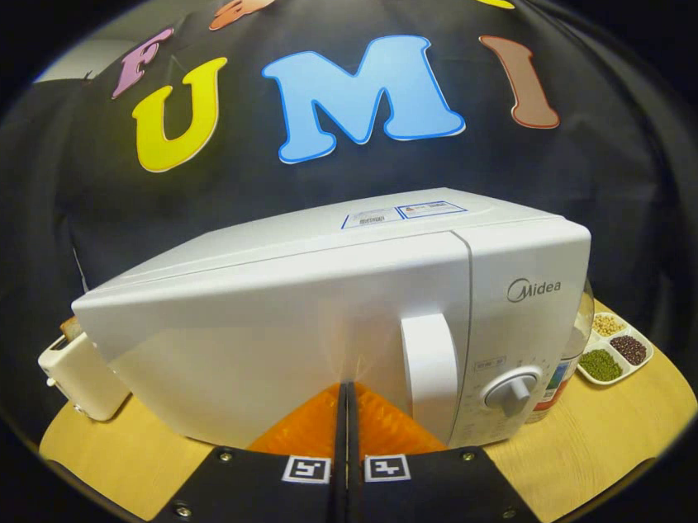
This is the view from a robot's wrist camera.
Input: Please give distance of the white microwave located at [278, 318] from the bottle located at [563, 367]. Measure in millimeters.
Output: around 223 mm
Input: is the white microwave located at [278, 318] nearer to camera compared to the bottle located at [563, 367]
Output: yes
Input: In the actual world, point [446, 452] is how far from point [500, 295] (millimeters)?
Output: around 78 mm
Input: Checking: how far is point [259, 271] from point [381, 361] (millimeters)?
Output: around 76 mm
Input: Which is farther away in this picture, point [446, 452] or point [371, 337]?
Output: point [371, 337]
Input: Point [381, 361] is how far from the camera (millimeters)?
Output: around 125 mm
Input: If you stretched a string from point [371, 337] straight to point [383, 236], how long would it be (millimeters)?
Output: around 57 mm
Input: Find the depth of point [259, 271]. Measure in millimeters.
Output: around 115 mm
